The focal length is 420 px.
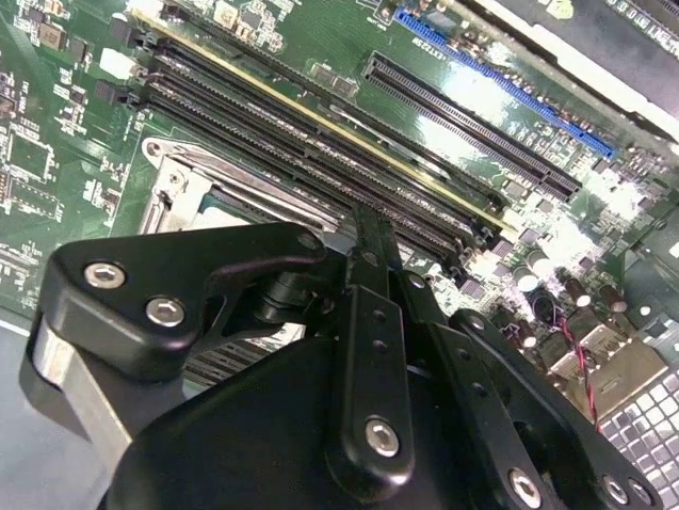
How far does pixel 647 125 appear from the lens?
3.44 inches

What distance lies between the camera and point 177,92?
0.501ft

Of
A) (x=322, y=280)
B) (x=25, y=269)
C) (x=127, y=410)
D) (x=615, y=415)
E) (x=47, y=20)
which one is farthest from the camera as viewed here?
(x=25, y=269)

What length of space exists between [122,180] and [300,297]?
0.11 m

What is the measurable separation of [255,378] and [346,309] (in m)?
0.03

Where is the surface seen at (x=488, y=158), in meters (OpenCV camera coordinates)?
(0.057, -0.037, 0.162)

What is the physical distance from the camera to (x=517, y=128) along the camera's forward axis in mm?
156

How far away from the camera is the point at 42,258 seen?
0.645ft

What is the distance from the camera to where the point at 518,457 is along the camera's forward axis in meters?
0.07

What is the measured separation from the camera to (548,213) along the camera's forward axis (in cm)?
17.2

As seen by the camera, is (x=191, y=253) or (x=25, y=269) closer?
(x=191, y=253)

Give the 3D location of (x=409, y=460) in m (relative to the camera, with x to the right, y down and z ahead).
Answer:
(0.010, 0.030, 0.062)

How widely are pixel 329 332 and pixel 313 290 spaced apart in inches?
0.62

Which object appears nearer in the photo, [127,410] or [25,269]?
[127,410]

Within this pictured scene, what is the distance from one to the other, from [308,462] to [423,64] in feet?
0.44

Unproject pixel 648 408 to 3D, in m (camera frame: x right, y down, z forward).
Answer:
(0.120, 0.059, 0.162)

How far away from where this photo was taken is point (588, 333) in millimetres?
181

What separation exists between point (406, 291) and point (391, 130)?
6.9cm

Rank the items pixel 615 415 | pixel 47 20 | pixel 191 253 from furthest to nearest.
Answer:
pixel 615 415 → pixel 47 20 → pixel 191 253

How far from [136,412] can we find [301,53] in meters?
0.13

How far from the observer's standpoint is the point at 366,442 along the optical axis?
6.1 centimetres

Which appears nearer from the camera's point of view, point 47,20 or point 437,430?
point 437,430

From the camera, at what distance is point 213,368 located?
21.8 cm
